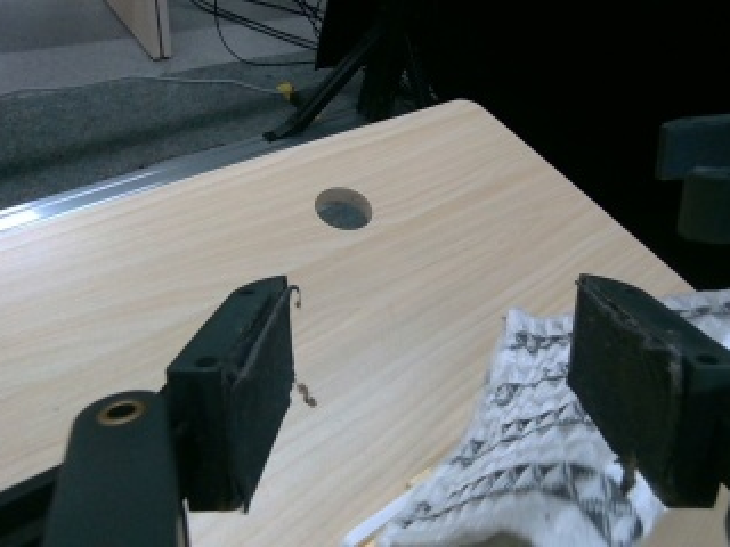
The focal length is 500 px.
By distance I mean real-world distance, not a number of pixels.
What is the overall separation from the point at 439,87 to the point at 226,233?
1137mm

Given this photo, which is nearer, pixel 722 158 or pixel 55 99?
pixel 722 158

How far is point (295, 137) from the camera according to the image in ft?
4.751

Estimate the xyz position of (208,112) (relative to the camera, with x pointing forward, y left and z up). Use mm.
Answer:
(1440, 444, 460)

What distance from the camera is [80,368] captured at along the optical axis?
300 mm

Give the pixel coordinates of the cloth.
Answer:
(528,454)

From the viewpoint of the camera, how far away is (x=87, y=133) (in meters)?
1.288

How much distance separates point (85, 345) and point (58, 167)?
43.05 inches

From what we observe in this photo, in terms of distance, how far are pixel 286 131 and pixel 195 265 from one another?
1.145m

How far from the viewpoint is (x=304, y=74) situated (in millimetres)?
1657

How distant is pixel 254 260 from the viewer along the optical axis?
1.222ft

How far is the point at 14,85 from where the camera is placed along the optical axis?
1.329 m

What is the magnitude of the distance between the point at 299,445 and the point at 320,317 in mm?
91

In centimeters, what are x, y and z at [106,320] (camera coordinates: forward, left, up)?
(32.1, 16.3, -2.9)

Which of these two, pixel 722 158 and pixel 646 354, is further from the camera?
pixel 722 158

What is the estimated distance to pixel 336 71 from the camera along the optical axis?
1.371m

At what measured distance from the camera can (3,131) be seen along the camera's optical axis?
4.045ft

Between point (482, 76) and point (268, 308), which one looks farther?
point (482, 76)
